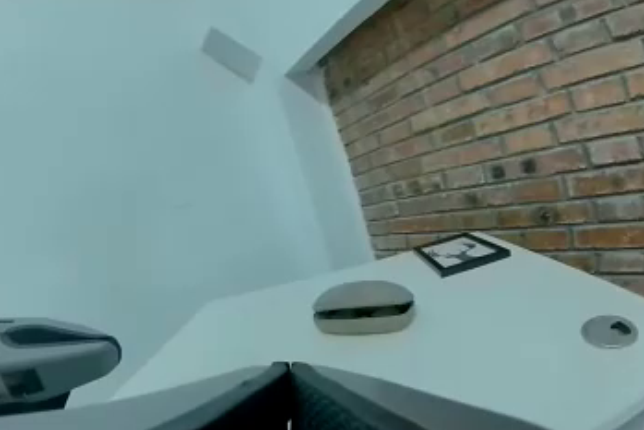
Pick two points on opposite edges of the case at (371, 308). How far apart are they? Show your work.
Real size ≈ 15.7 cm
Opposite edges: (312, 308), (414, 308)
Size in the image = 414 - 312 = 102 px
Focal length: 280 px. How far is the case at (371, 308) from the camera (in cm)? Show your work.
Depth = focal length × real size / size in the image = 280 × 15.7 / 102 = 43.1 cm
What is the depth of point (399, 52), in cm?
69.9
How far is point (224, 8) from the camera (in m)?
0.94
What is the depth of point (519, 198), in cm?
55.1
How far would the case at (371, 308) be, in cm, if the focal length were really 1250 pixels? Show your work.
Depth = focal length × real size / size in the image = 1250 × 15.7 / 102 = 192.4 cm
